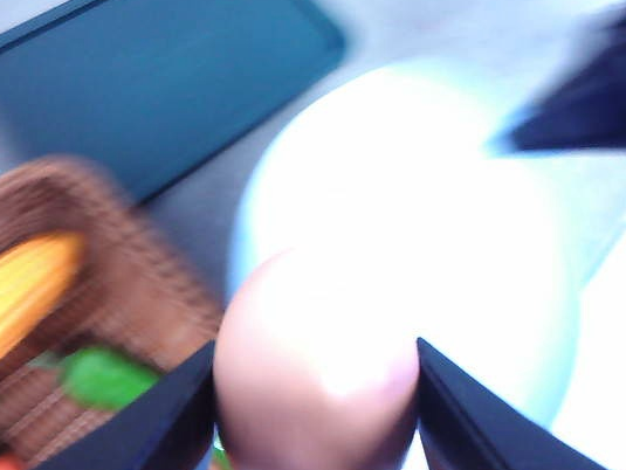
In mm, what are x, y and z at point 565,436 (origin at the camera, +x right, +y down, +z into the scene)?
(185, 148, 390)

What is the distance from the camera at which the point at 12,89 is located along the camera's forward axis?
0.383 m

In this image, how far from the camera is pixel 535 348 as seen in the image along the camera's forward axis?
0.276 m

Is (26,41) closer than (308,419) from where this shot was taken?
No

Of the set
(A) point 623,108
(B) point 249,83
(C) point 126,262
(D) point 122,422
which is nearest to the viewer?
(D) point 122,422

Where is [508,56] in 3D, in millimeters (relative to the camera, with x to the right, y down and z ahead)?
(187, -171, 504)

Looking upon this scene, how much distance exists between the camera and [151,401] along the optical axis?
3.78 inches

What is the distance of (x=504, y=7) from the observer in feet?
1.715

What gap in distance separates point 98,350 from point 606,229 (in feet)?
1.357

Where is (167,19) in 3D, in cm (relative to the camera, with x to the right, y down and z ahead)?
(-11.7, -17.4, 43.0)

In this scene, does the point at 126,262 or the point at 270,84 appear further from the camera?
the point at 270,84

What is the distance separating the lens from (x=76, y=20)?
41.3cm

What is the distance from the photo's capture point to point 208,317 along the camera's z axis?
30.4cm

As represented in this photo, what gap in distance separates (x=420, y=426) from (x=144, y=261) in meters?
0.230

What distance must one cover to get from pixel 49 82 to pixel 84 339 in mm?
191

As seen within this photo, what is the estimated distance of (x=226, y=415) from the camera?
0.100 m

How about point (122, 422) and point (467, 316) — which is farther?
point (467, 316)

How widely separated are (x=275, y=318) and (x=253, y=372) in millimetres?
10

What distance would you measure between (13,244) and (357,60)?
0.304 metres

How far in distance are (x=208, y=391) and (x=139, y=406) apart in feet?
0.058

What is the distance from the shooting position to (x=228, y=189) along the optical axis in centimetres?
39.8

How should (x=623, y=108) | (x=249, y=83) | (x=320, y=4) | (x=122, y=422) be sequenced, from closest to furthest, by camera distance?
(x=122, y=422) → (x=623, y=108) → (x=249, y=83) → (x=320, y=4)

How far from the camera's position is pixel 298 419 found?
0.091 m
